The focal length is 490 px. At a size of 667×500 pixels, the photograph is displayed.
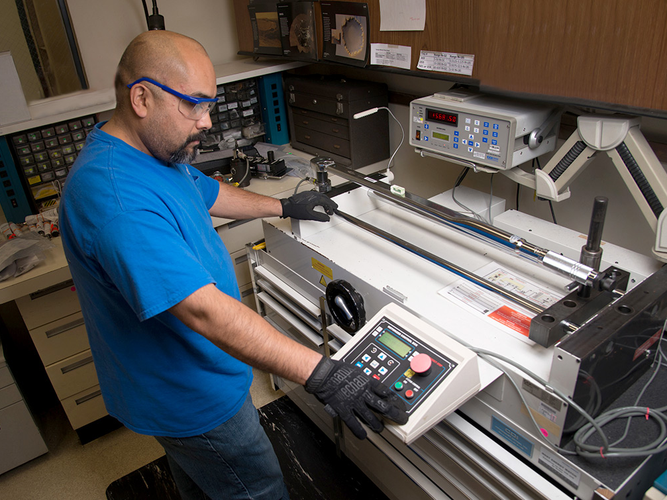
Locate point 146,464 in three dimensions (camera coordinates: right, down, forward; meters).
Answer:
(-0.77, 0.89, 2.04)

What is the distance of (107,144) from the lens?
41.1 inches

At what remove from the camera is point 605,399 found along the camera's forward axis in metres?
1.01

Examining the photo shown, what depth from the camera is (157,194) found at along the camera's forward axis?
1040 mm

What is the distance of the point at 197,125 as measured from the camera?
3.60 feet

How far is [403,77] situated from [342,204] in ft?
3.28

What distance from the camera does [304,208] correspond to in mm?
1552

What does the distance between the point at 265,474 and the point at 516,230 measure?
1.02 meters

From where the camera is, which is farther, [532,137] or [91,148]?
[532,137]

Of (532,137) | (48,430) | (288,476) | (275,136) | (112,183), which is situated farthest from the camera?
(275,136)

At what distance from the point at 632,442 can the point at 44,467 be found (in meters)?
2.21

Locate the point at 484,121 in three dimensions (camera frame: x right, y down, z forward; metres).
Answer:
(0.48, -0.40, 1.55)

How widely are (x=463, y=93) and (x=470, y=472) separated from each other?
3.94ft

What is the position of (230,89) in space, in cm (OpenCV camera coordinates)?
(-53, -82, 253)

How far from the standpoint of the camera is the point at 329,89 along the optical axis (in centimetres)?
232

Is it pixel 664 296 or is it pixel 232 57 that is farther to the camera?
pixel 232 57

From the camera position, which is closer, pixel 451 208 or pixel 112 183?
pixel 112 183

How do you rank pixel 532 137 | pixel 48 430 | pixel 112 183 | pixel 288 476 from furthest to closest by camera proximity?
pixel 48 430 → pixel 288 476 → pixel 532 137 → pixel 112 183

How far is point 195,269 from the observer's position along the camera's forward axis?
37.8 inches

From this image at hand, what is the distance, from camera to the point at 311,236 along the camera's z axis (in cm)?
159

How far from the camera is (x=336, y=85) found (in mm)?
2322

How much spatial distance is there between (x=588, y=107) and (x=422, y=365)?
0.89m

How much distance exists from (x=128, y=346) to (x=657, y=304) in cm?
116
